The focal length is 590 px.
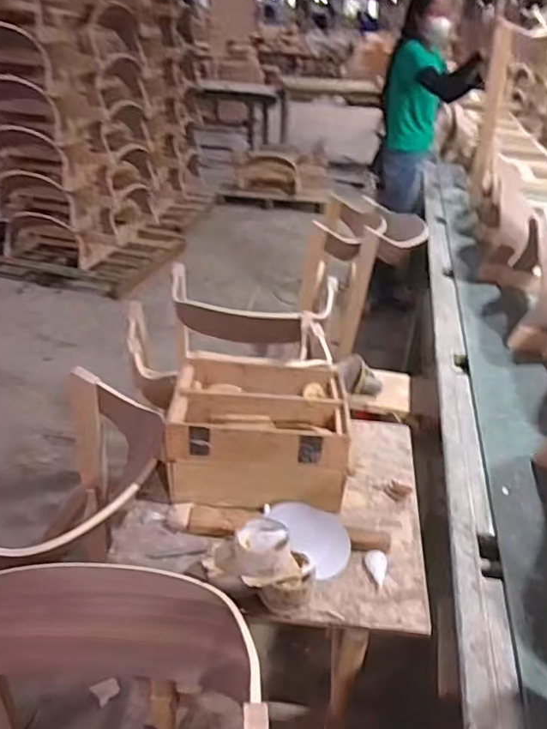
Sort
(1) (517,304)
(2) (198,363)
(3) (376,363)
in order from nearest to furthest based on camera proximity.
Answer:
(2) (198,363)
(1) (517,304)
(3) (376,363)

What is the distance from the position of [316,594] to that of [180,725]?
0.65 metres

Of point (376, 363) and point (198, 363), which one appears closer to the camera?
point (198, 363)

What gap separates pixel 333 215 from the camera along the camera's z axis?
2892 millimetres

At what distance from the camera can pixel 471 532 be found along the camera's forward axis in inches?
38.82

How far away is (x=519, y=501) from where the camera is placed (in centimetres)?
105.5

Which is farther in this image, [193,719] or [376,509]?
[193,719]

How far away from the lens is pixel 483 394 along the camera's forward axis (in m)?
1.41

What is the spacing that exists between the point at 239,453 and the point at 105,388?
0.47 m

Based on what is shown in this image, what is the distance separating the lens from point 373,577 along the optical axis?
2.989 feet

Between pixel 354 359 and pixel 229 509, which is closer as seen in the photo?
pixel 229 509

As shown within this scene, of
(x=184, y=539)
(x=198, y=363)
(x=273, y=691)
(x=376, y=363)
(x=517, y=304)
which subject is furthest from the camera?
(x=376, y=363)

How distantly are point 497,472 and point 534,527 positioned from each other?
154mm

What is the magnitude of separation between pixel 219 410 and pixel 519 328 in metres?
0.94

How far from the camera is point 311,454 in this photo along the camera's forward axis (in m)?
0.99

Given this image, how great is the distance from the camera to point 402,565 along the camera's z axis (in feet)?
3.06

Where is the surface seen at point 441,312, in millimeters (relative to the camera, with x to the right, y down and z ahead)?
(512, -143, 1806)

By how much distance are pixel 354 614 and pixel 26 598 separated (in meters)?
0.50

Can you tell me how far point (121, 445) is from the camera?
144.7cm

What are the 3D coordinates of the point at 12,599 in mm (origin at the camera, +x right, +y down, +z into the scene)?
(-388, 354, 845)

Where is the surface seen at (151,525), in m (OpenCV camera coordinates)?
(-0.210, 0.282, 0.992)

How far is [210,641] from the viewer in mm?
791

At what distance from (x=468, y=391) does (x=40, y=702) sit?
4.038 feet
